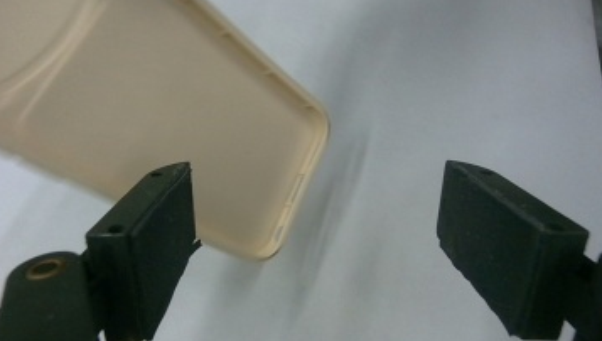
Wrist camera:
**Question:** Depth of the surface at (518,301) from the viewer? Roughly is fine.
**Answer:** 72 millimeters

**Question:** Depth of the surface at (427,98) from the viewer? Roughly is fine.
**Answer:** 235 millimeters

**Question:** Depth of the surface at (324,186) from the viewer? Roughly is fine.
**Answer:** 215 millimeters

